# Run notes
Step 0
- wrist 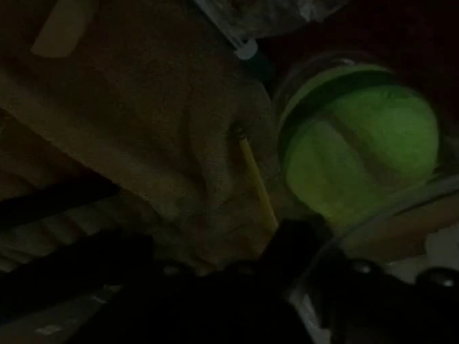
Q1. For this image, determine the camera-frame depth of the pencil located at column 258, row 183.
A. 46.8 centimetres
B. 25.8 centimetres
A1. A

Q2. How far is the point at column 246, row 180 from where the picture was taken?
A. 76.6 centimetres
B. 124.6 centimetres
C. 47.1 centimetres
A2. C

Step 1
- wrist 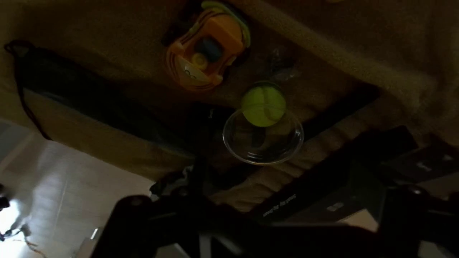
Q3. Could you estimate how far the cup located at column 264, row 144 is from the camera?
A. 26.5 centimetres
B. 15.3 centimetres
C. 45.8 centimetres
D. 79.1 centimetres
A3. C

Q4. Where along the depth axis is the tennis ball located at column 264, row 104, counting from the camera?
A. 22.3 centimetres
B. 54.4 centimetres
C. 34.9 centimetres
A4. C

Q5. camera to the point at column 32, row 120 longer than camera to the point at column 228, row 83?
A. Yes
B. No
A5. A

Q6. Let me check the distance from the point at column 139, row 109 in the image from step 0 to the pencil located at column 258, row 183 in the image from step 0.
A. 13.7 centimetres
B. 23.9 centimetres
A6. A

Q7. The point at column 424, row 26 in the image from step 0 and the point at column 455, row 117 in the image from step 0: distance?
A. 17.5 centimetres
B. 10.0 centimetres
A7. B

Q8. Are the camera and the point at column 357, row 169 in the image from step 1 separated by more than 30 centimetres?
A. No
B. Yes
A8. A

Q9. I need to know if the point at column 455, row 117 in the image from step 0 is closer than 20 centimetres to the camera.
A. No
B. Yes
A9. A

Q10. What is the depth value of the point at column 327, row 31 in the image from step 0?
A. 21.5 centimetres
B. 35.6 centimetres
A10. B

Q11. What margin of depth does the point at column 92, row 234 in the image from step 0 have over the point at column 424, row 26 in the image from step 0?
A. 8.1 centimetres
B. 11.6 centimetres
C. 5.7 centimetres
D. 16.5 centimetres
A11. D

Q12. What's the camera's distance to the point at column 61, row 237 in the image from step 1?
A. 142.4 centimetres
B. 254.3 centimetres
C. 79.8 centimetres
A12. B

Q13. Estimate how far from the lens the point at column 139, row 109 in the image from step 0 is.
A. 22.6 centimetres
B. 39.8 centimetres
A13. B

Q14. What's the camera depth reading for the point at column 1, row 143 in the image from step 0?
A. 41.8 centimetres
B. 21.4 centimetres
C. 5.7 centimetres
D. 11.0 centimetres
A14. A

